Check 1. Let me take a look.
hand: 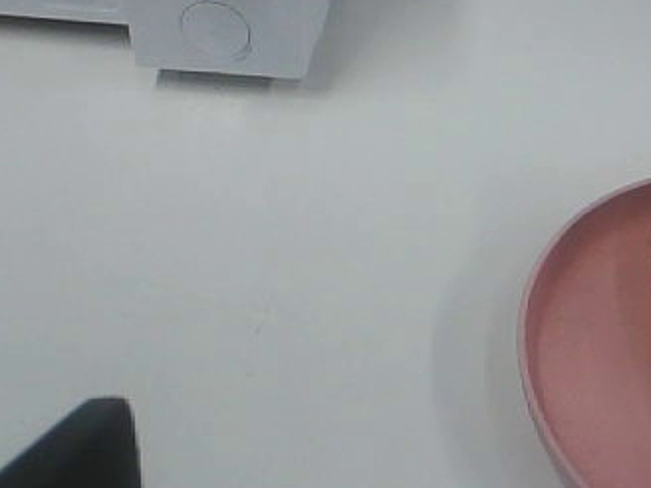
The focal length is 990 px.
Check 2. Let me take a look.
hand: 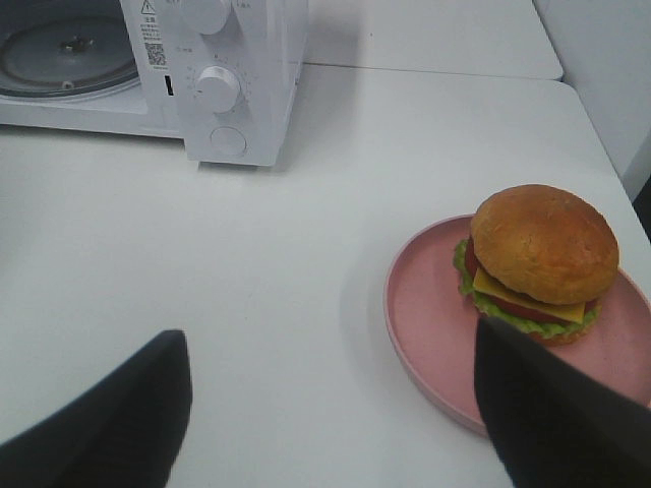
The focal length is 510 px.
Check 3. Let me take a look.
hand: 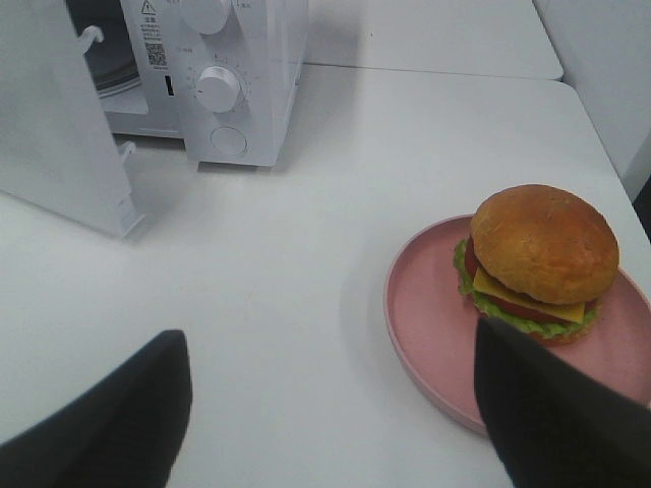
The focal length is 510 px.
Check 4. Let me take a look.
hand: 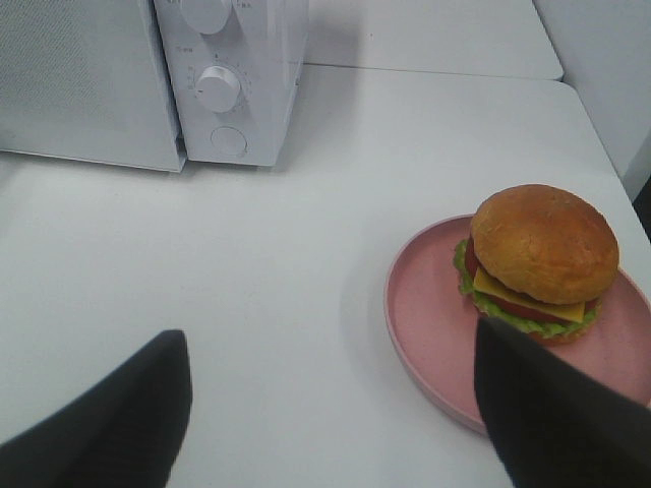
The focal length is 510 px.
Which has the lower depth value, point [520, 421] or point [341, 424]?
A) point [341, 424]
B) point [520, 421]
B) point [520, 421]
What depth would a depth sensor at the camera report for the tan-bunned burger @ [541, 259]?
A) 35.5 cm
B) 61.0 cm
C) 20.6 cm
A) 35.5 cm
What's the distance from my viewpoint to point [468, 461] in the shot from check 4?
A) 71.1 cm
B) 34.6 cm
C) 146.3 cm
B) 34.6 cm
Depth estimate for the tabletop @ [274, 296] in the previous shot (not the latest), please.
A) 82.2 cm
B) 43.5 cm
B) 43.5 cm
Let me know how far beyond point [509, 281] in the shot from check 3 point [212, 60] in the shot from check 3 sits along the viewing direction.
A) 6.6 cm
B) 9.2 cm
A) 6.6 cm
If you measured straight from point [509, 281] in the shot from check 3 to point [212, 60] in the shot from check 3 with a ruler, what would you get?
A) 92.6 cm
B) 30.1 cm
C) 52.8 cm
B) 30.1 cm
